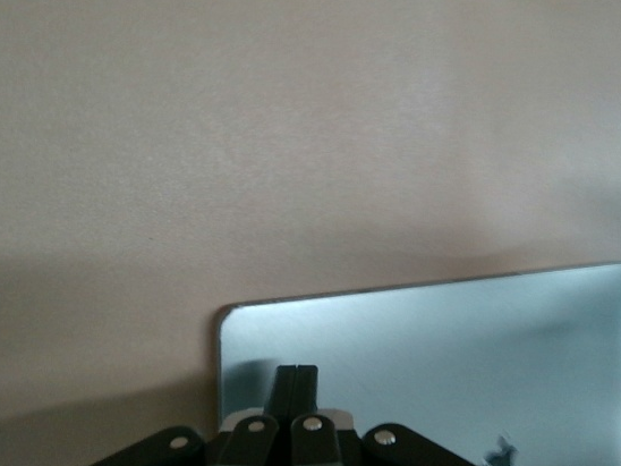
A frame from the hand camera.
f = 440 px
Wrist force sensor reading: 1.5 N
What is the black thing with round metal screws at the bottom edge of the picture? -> The robot's gripper
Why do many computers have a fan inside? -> The fan moves air to carry heat away from parts such as the processor.
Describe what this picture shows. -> A black gripper at the bottom of the view is in front of a flat, silvery panel with a rounded corner, against a plain beige surface.
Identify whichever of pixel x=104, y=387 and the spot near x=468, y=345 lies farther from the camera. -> spot near x=468, y=345
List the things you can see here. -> Black gripper, flat silvery panel, beige surface
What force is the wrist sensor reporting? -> The wrist sensor is reporting 1.5 N.
